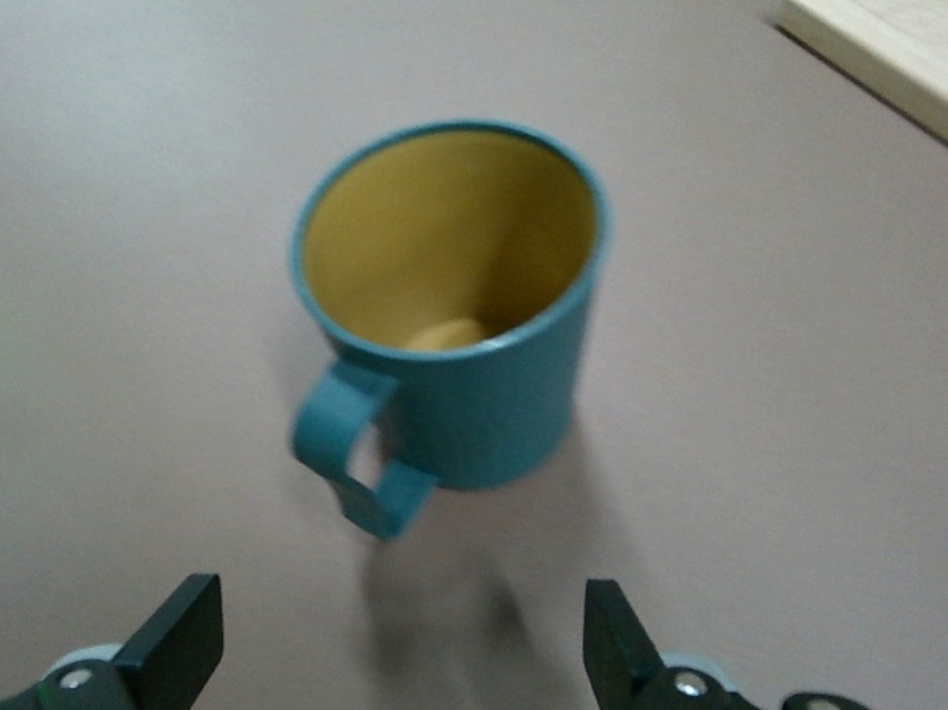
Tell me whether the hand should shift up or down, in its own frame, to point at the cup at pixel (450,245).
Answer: up
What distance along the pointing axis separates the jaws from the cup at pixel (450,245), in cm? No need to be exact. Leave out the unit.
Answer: 7
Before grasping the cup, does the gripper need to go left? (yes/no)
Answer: no
